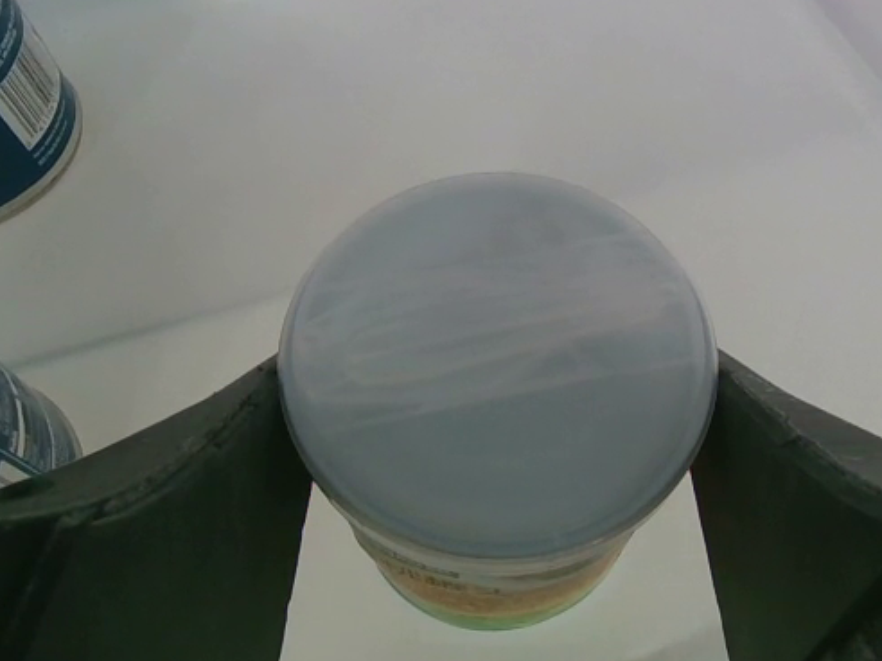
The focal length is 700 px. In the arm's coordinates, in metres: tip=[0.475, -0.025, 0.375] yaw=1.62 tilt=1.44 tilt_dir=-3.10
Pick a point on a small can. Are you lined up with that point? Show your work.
Small can: pixel (6, 108)
Spot straight below the gripper: (501, 359)
Gap right in the picture ≈ -0.153 m
Gap up in the picture ≈ 0.094 m
Picture right, in the arm's axes = (cos(yaw), sin(yaw)) = (cos(1.62), sin(1.62)) = (-0.049, 0.999)
Picture up, in the arm's axes = (-sin(yaw), cos(yaw)) = (-0.999, -0.049)
Move = gap right · picture right + gap up · picture up = -0.153 · (-0.049, 0.999) + 0.094 · (-0.999, -0.049) = (-0.086, -0.157) m
New position = tip + move = (0.475, -0.025) + (-0.086, -0.157) = (0.389, -0.182) m
Distance to move = √((-0.086)² + (-0.157)²) = 0.179 m
Lined up (within 0.02 m)? 0.179 ≥ 0.02, so no
